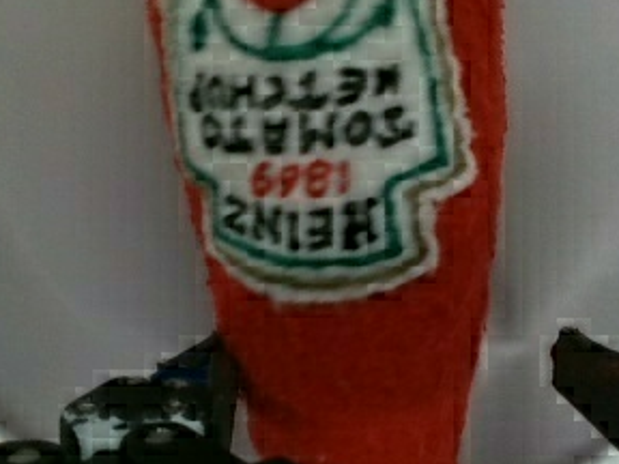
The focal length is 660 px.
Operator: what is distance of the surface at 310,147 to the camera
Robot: approx. 12.7 centimetres
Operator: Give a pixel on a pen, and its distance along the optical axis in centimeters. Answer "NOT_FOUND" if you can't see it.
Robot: NOT_FOUND
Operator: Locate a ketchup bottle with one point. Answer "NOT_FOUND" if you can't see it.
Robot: 349,329
